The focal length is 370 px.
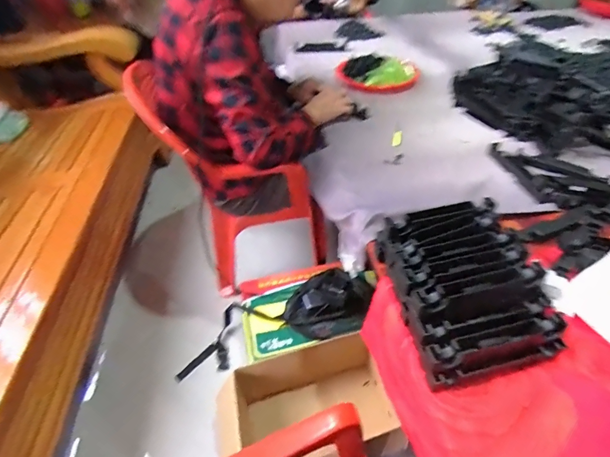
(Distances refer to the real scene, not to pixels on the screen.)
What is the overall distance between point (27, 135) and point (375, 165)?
1635mm

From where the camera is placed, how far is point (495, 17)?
169.5 centimetres

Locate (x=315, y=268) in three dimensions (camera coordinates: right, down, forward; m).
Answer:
(0.039, 0.128, 1.200)

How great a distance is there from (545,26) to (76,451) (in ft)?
8.481

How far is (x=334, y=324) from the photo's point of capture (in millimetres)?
1066

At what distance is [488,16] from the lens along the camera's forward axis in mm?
1739

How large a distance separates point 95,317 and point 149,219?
0.578 m

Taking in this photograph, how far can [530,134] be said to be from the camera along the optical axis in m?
0.912

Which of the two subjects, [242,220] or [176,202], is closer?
[242,220]

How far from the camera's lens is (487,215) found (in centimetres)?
58.3

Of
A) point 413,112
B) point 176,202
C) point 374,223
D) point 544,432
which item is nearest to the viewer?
point 544,432

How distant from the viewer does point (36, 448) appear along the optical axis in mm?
875

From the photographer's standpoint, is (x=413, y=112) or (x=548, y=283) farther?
(x=413, y=112)

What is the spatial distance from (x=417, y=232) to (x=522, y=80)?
0.654 meters

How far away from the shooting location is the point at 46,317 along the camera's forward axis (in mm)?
927

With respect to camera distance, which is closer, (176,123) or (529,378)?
(529,378)

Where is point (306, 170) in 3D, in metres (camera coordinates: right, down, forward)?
(0.007, -0.152, 0.976)

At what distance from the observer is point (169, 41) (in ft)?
2.598

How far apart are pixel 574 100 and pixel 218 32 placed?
823 millimetres

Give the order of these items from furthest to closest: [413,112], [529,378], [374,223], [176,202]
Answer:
[176,202] → [413,112] → [374,223] → [529,378]

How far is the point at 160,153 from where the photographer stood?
1852mm

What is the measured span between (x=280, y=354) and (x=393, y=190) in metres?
0.503

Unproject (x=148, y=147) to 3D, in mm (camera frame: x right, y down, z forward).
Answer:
(-678, -357, 1703)
